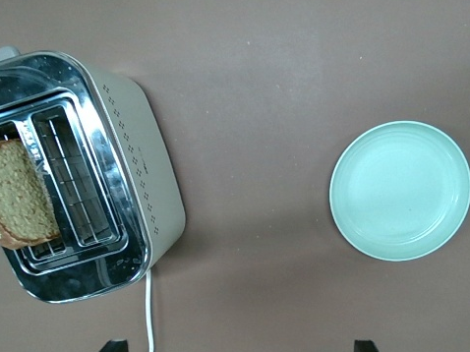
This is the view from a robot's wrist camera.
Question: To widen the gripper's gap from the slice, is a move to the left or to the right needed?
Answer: right

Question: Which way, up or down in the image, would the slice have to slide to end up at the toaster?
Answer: up

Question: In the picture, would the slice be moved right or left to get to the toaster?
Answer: right

